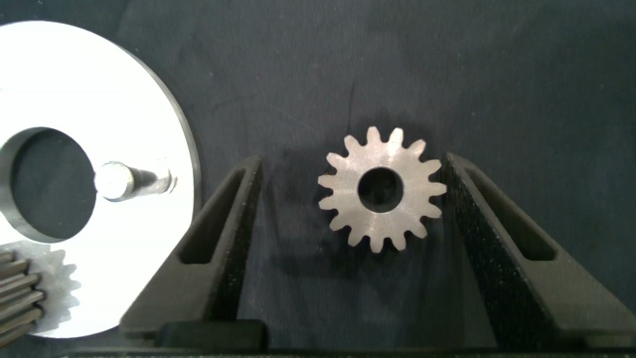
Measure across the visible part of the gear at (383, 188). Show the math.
Physical span: about 3.9 cm
Endpoints: (333, 191), (445, 186)
Span in the image = sqrt((445 - 333)^2 + (191 - 186)^2) = 112 px
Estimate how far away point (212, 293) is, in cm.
6.9
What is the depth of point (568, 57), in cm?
11.9
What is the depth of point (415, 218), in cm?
11.2
